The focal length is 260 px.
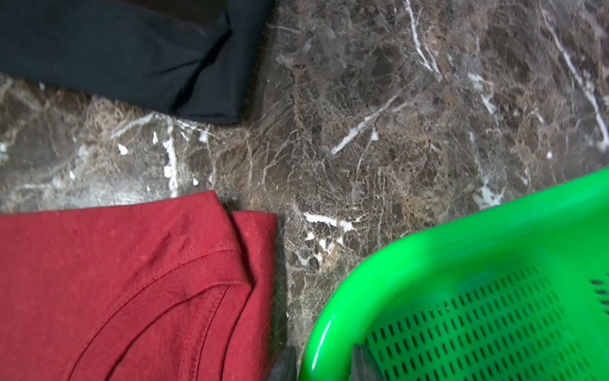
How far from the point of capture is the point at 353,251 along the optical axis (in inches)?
7.67

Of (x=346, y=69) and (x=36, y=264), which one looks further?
(x=346, y=69)

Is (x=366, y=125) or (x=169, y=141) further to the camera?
(x=366, y=125)

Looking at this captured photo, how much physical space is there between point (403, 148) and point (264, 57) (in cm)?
14.2

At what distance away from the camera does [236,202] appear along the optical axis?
0.20 m

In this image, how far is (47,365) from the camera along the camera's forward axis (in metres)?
0.15

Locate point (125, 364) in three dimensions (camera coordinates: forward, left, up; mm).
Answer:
(149, 100, -91)

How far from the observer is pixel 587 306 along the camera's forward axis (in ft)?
0.60

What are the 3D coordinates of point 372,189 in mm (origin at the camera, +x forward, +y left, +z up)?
(210, -55, 0)

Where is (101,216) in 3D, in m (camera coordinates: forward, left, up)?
(0.173, 0.128, -0.015)

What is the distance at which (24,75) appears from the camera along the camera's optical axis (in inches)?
7.49

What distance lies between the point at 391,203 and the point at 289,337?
0.394 ft

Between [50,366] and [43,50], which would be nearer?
[50,366]

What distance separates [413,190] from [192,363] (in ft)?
0.63

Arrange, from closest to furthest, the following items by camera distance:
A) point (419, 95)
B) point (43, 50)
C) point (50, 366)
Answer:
point (50, 366)
point (43, 50)
point (419, 95)

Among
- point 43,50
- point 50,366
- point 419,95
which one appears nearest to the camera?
point 50,366

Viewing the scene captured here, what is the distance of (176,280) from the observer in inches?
6.42

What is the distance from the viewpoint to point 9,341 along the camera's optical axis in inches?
5.95

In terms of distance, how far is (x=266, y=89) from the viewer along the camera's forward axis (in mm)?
226

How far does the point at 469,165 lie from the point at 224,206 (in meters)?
0.21

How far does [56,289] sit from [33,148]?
9.8cm

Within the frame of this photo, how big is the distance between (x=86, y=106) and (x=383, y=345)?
255mm

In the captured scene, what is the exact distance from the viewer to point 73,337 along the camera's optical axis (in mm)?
153
